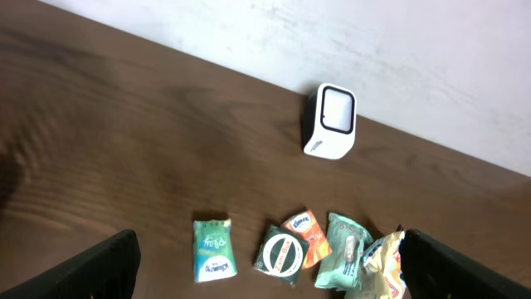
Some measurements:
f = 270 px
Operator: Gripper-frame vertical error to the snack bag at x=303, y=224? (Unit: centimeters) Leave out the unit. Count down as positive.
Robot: 21.2
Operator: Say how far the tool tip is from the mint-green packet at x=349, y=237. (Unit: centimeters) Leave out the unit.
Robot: 36.7
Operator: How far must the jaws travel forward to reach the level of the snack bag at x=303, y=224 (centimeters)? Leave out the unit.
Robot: 25.0
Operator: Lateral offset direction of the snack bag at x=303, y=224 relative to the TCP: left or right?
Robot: right
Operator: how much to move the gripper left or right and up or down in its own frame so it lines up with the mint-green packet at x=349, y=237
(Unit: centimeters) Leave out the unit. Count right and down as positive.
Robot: 12.9, 23.7
